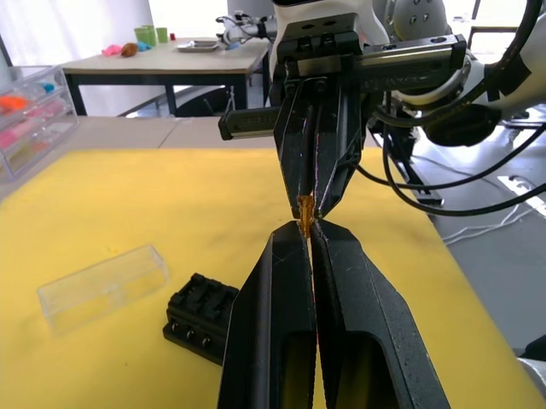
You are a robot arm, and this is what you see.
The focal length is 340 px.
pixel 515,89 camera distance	28.2 centimetres.
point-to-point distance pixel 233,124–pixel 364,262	12.8 centimetres.
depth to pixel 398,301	6.6 centimetres.
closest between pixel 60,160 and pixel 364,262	Pixel 364,262.
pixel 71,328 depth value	23.7 centimetres.
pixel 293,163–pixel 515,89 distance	27.1 centimetres.
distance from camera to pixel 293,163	11.9 centimetres.
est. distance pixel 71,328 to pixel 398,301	25.3 centimetres.
